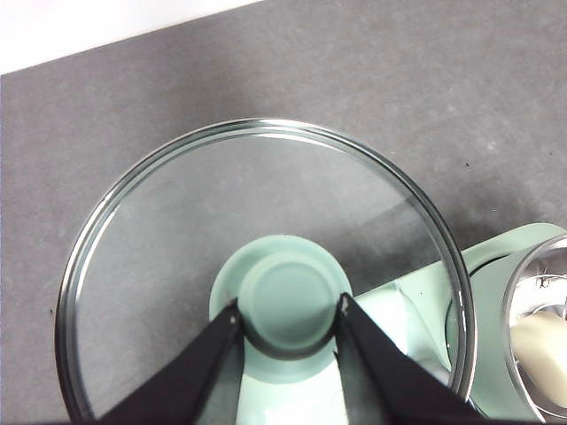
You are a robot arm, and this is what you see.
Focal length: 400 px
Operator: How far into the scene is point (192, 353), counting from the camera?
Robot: I'd estimate 3.5 in.
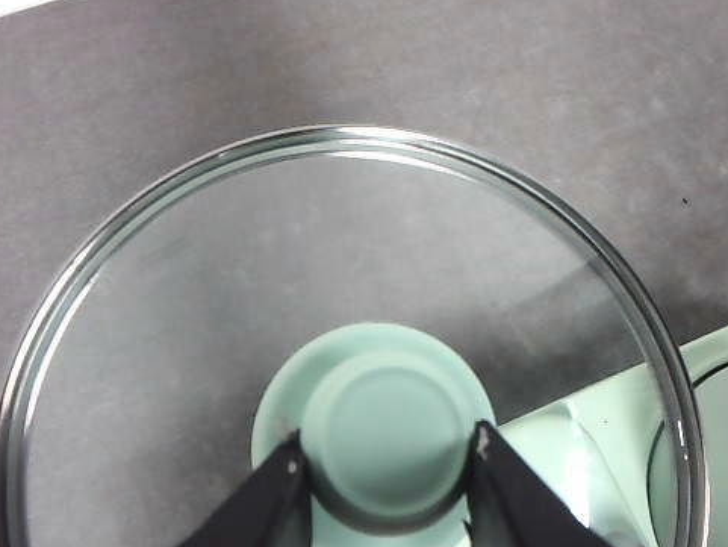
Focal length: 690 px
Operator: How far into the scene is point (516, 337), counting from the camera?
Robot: I'd estimate 16.5 in.
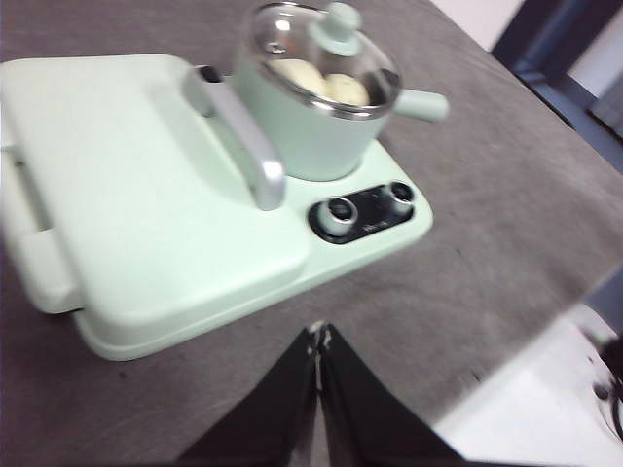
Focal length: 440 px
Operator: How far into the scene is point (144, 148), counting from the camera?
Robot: I'd estimate 13.4 in.
